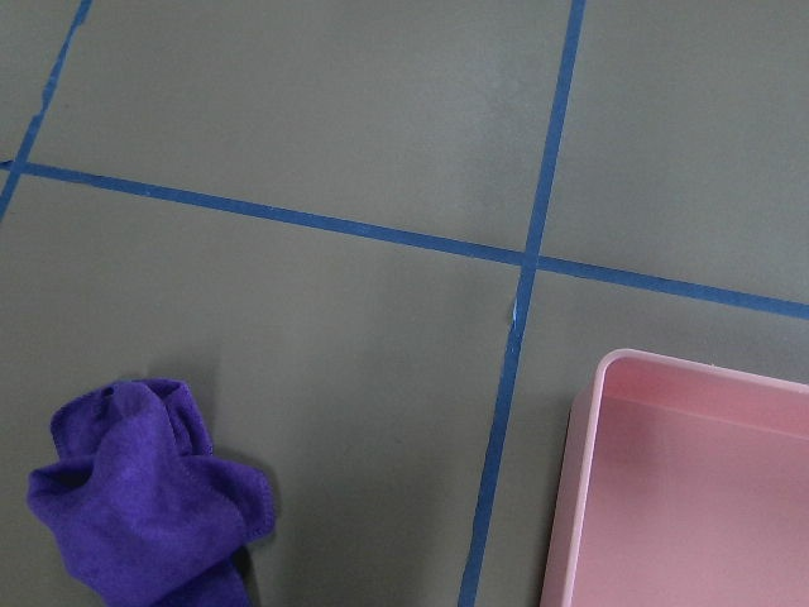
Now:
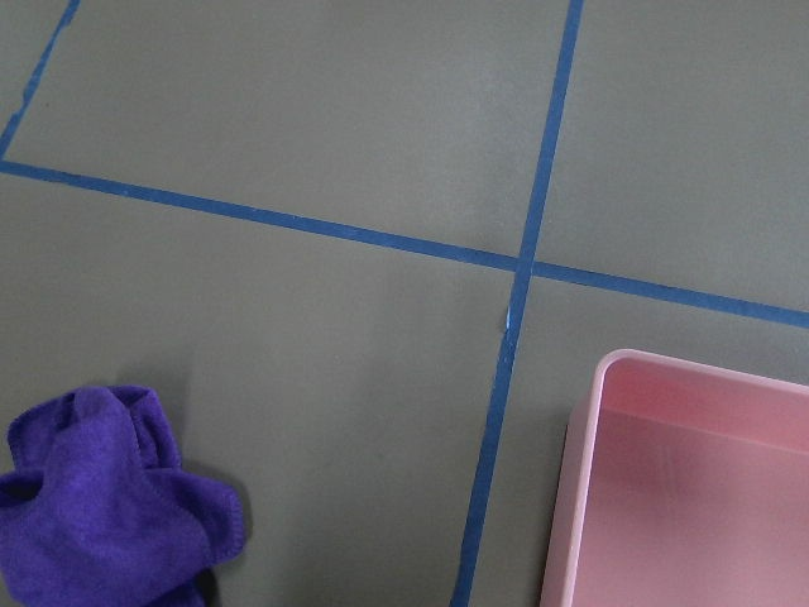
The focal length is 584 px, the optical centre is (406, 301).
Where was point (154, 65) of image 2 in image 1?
[169, 65]
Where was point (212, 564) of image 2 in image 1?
[247, 542]
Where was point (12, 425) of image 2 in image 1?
[54, 417]
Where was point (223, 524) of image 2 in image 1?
[255, 505]
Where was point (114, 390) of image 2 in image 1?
[149, 384]
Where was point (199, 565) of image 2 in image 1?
[236, 544]
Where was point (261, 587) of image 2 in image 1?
[291, 561]
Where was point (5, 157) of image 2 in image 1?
[29, 158]
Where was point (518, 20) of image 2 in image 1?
[523, 17]
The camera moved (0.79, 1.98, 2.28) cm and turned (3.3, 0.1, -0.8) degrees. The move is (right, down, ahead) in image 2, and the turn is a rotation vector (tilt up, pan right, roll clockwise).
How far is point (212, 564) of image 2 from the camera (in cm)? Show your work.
Same point in image 1: (247, 542)
Lens distortion: small
Corrected for the turn = (247, 542) rotated by (-3.3, -0.1, 0.8) degrees = (238, 580)
Shift in x = 238 − 212 = 26 px
Pixels from centre = 238 − 406 = -168 px
Depth = (focal length × move right − pixels from centre × move ahead) / shift = (584 × 0.79 − (-168) × 2.28) / 26 = (461.36 − (-383.04)) / 26 = 844.4 / 26 = 32.5 cm
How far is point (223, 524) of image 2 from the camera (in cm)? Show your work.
Same point in image 1: (255, 505)
Lens distortion: small
Corrected for the turn = (255, 505) rotated by (-3.3, -0.1, 0.8) degrees = (247, 541)
Shift in x = 247 − 223 = 24 px
Pixels from centre = 247 − 406 = -159 px
Depth = (focal length × move right − pixels from centre × move ahead) / shift = (584 × 0.79 − (-159) × 2.28) / 24 = (461.36 − (-362.52)) / 24 = 823.88 / 24 = 34.3 cm
